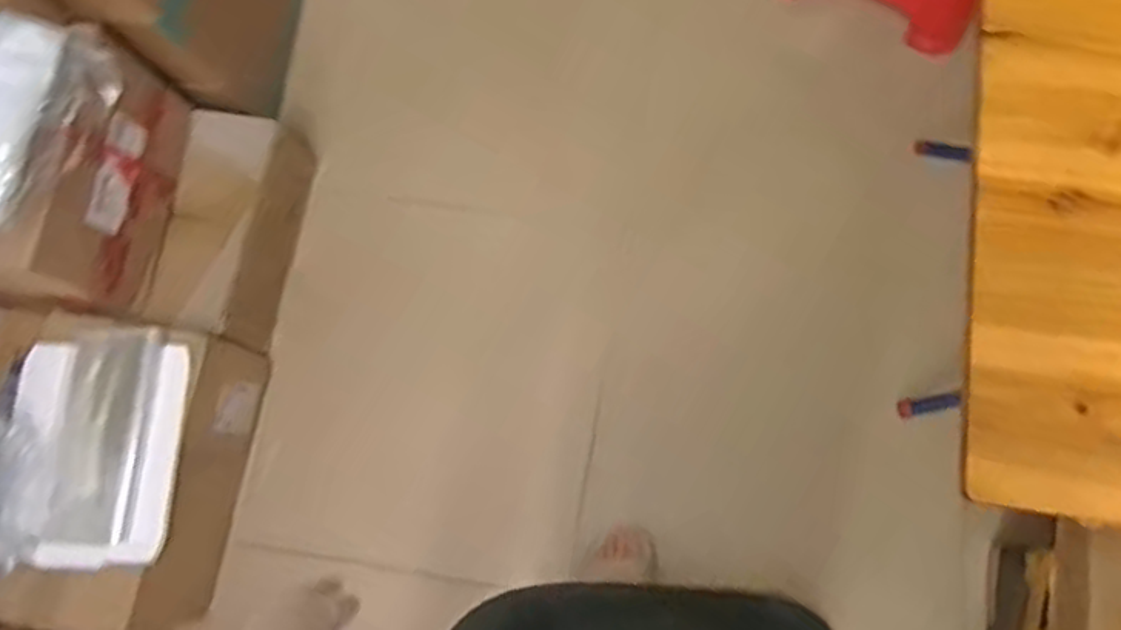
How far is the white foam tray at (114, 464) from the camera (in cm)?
122.9
